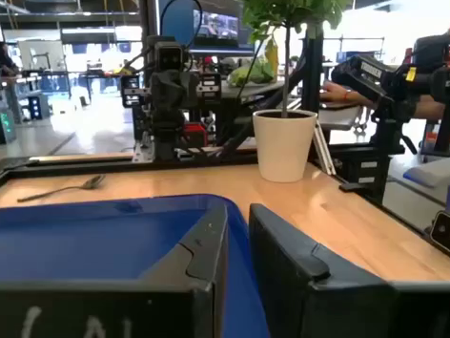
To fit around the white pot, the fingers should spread 0.106 meters.
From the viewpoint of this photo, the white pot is 0.603 meters away.
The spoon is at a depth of 0.643 meters.
